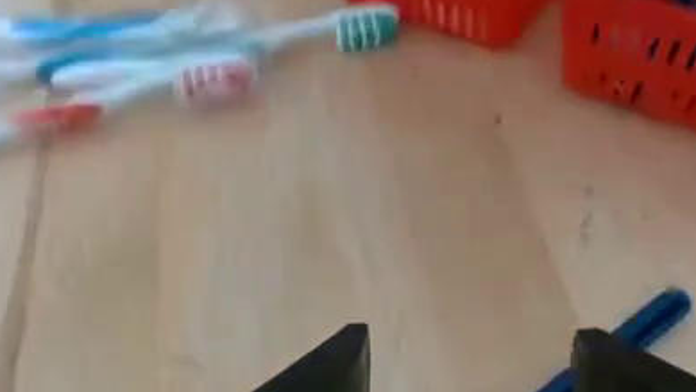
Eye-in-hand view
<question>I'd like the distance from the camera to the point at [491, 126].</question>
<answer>24 cm.</answer>
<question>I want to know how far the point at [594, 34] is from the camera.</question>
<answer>21 cm.</answer>
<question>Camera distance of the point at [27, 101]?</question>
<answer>28 cm.</answer>
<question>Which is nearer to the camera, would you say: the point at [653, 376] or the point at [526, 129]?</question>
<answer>The point at [653, 376].</answer>
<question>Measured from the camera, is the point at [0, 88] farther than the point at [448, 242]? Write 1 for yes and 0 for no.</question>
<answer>1</answer>
